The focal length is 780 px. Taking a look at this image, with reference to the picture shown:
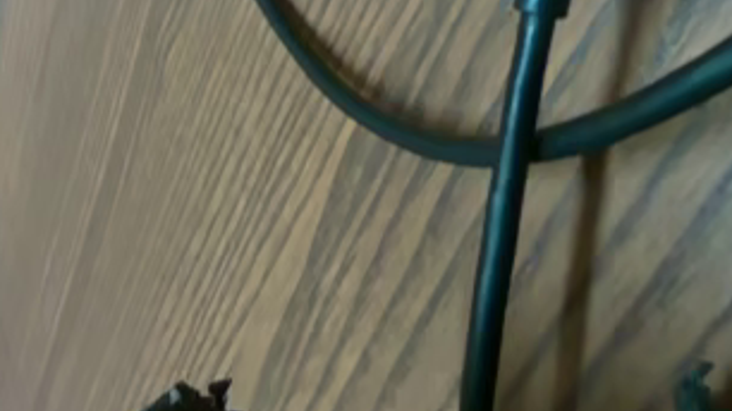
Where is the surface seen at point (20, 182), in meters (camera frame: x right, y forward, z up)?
(-0.143, 0.342, 0.010)

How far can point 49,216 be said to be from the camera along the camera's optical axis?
0.309 metres

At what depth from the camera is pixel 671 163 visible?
0.097 metres

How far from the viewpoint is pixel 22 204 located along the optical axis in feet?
1.113

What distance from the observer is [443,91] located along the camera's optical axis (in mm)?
130

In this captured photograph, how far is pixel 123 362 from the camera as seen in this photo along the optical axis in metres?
0.250

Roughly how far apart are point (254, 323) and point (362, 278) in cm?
4.4

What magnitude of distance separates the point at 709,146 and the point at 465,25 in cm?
4.8

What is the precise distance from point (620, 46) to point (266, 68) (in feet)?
0.311

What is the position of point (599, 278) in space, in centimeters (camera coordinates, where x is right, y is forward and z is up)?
(3.3, 10.7, -1.0)

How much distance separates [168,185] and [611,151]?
0.147 metres

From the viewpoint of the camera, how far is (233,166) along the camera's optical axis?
191 mm

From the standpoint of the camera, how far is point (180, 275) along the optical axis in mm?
216

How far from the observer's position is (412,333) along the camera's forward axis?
0.140 metres

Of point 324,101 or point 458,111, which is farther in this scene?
point 324,101

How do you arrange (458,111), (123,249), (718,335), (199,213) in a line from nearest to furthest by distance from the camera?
(718,335), (458,111), (199,213), (123,249)

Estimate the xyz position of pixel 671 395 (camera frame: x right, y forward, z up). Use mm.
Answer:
(39, 98, -24)

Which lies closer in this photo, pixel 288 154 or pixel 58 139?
pixel 288 154

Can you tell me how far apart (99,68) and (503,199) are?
203 mm

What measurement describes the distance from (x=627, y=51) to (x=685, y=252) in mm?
28

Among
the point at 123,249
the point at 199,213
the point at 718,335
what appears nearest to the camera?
the point at 718,335

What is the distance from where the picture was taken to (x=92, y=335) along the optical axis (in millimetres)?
273

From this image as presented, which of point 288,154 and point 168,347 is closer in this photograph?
point 288,154
